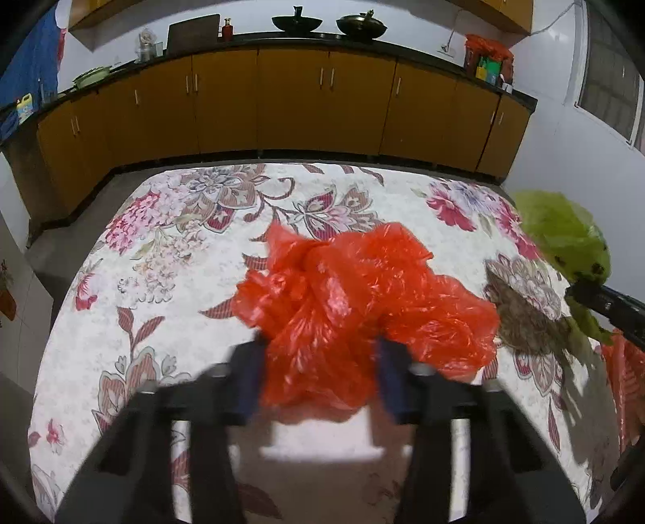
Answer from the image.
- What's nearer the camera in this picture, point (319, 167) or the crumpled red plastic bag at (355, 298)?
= crumpled red plastic bag at (355, 298)
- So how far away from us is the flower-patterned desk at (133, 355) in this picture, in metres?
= 0.114
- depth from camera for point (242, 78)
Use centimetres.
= 100.6
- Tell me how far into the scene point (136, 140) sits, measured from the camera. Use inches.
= 44.5
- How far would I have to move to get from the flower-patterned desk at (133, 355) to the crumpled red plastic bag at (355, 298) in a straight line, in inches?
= 5.5
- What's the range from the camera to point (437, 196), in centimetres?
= 26.3
